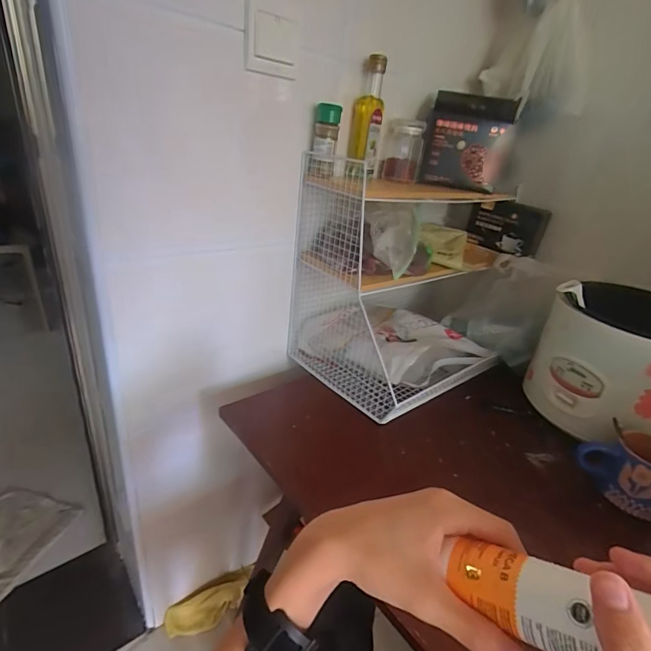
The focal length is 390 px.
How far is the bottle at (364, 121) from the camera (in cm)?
67.8
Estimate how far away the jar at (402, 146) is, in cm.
73.8
